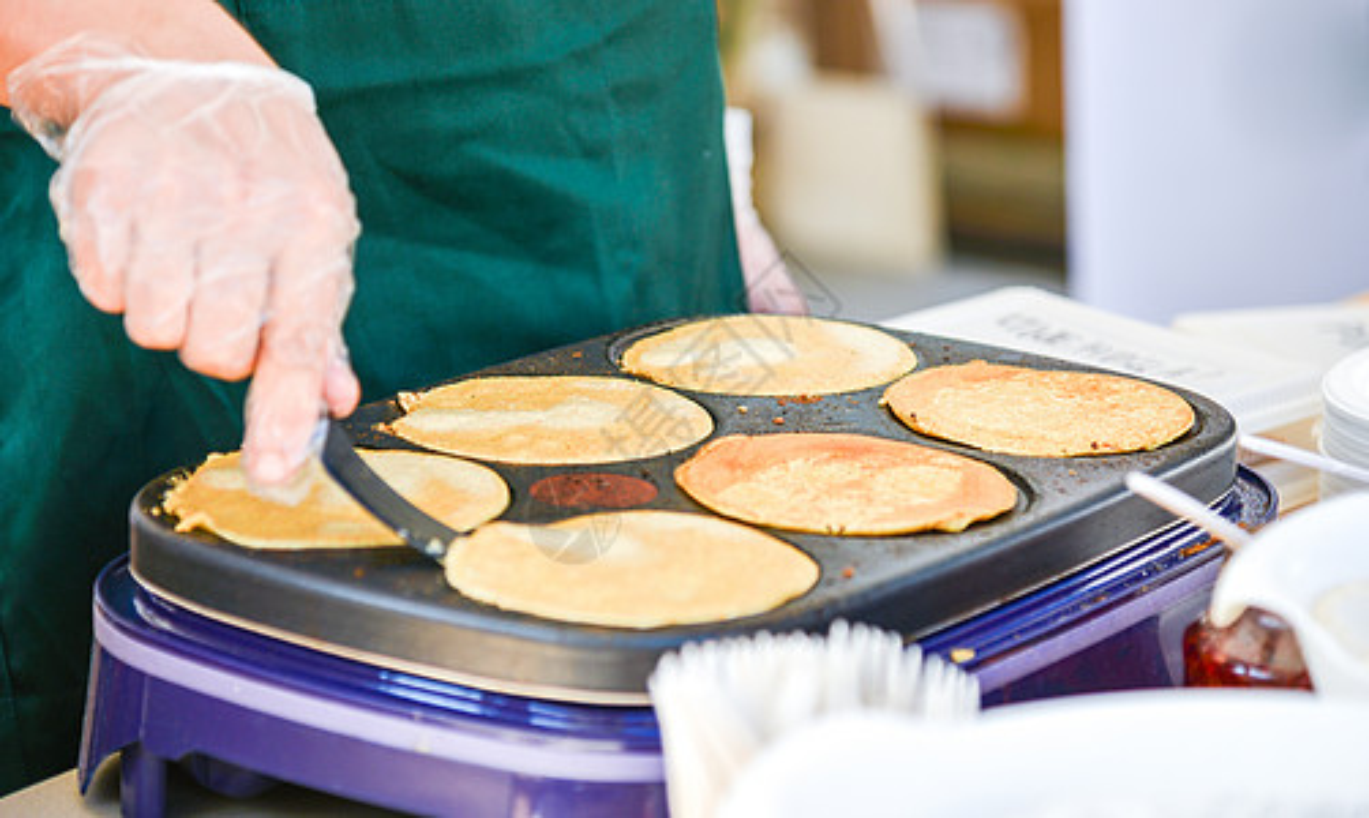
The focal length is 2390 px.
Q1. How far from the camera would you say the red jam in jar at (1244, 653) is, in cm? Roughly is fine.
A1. 70 centimeters

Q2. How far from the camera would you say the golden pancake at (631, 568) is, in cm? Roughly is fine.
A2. 76 centimeters

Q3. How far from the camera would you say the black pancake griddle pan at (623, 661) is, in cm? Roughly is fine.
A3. 71 centimeters

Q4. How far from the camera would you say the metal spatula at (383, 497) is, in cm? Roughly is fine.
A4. 78 centimeters

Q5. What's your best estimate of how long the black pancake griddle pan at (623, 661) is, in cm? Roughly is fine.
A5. 35 centimeters

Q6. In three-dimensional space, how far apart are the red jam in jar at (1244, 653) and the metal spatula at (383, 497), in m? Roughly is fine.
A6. 0.28 meters

